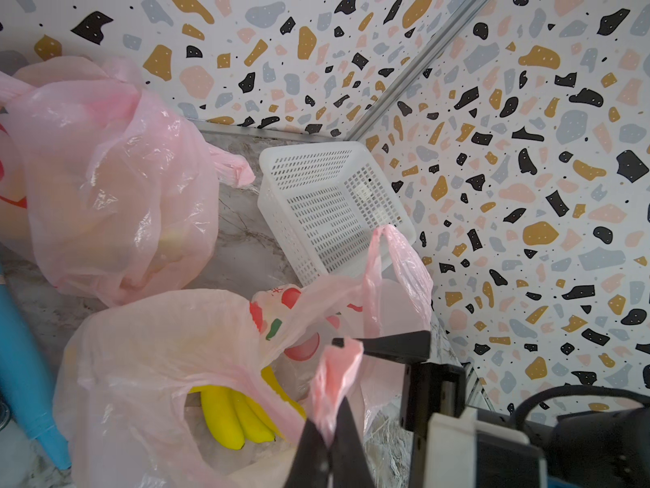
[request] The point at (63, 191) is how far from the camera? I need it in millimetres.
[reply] approximately 214 mm
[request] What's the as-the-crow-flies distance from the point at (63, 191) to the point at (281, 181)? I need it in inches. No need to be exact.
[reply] approximately 14 in
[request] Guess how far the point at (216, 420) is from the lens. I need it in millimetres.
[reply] approximately 295 mm
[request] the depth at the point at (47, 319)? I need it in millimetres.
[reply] approximately 289 mm
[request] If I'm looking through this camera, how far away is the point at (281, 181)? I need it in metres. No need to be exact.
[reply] approximately 0.54 m
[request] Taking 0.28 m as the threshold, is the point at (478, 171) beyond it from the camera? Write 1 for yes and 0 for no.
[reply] 1
